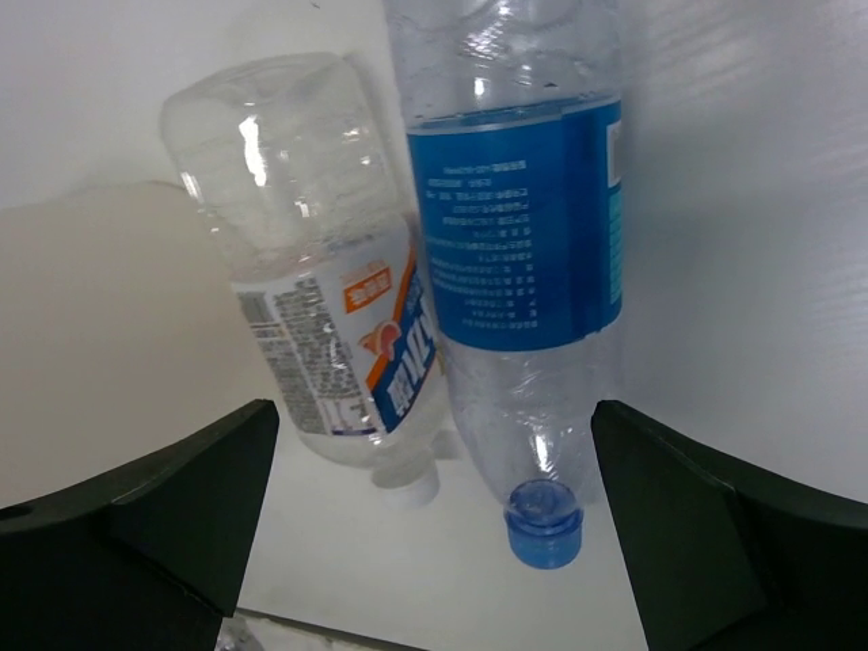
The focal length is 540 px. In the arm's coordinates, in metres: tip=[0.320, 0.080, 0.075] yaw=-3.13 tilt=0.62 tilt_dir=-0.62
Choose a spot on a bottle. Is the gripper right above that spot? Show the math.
Bottle: pixel (525, 335)
Going straight down, the gripper lands at: (473, 367)
Gap right in the image ≈ 0.016 m
Gap up in the image ≈ 0.016 m
Image right, in the arm's axes = (cos(yaw), sin(yaw)) = (cos(-3.13), sin(-3.13)) = (-1.000, -0.012)
Image up, in the arm's axes = (-sin(yaw), cos(yaw)) = (0.012, -1.000)
Move = gap right × image right + gap up × image up = 0.016 × (-1.000, -0.012) + 0.016 × (0.012, -1.000) = (-0.016, -0.016) m
Target = tip + move = (0.320, 0.080) + (-0.016, -0.016) = (0.304, 0.064) m
Length of the move = √((-0.016)² + (-0.016)²) = 0.023 m
Lined up (within 0.02 m)? 0.023 ≥ 0.02, so no
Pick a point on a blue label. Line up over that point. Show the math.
Blue label: pixel (520, 197)
Going straight down, the gripper lands at: (473, 367)
Gap right in the image ≈ 0.012 m
Gap up in the image ≈ 0.055 m
Image right, in the arm's axes = (cos(yaw), sin(yaw)) = (cos(-3.13), sin(-3.13)) = (-1.000, -0.012)
Image up, in the arm's axes = (-sin(yaw), cos(yaw)) = (0.012, -1.000)
Move = gap right × image right + gap up × image up = 0.012 × (-1.000, -0.012) + 0.055 × (0.012, -1.000) = (-0.011, -0.055) m
Target = tip + move = (0.320, 0.080) + (-0.011, -0.055) = (0.309, 0.025) m
Length of the move = √((-0.011)² + (-0.055)²) = 0.056 m
Lined up already (within 0.02 m)? 0.056 ≥ 0.02, so no
